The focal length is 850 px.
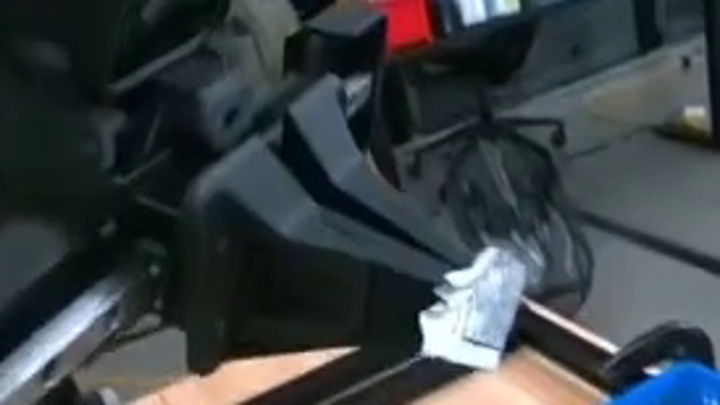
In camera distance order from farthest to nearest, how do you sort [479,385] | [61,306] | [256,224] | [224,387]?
[224,387] → [479,385] → [256,224] → [61,306]

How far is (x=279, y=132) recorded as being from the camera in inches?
8.91

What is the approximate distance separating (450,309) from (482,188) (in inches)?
87.40

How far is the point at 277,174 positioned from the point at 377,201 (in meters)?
0.03

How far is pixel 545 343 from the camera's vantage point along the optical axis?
2.105 feet

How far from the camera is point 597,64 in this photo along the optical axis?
4.38m

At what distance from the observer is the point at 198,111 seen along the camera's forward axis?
21.3 centimetres

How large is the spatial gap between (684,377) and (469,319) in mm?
360

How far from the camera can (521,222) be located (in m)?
2.25

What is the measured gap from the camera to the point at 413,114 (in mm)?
3722

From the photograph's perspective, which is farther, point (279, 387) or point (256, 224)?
point (279, 387)

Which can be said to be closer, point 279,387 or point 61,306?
point 61,306

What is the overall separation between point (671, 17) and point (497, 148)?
2.27 metres

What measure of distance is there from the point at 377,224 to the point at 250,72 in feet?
0.17

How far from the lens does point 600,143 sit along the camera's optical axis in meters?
3.64

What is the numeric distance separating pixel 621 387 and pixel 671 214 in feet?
8.06

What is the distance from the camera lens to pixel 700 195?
2.92 metres

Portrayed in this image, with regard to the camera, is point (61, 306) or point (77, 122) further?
point (77, 122)

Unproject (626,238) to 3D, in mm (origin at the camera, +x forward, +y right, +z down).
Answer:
(2748, 887, 116)

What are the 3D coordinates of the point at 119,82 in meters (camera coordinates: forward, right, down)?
(0.212, -0.056, -0.028)

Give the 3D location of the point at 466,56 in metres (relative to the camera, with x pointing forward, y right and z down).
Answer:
(3.478, 0.439, -0.580)

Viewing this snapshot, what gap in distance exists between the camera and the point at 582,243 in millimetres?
2384

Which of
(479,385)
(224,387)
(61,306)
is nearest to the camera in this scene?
(61,306)
